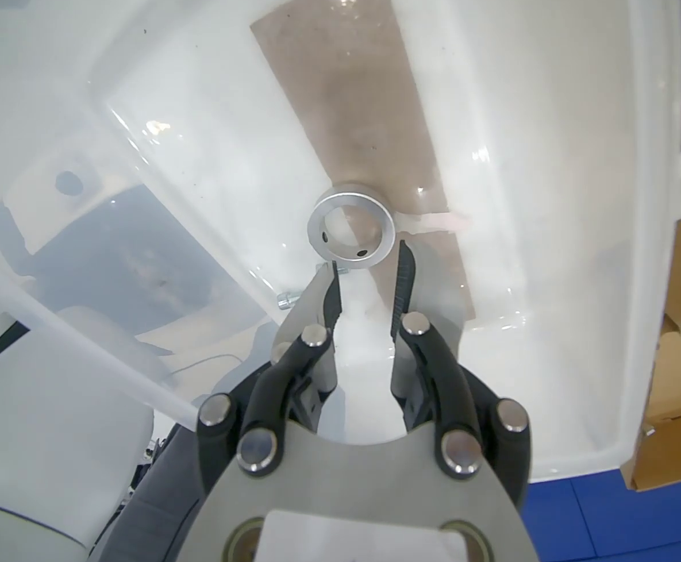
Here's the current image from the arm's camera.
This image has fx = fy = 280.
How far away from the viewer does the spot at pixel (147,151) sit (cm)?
15.0
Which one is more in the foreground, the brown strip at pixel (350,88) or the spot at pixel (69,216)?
brown strip at pixel (350,88)
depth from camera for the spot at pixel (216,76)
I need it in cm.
12.5
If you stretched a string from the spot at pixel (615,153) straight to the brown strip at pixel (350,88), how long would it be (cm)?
14.1
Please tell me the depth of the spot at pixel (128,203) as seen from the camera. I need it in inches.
6.7
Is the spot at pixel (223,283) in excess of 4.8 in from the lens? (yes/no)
yes
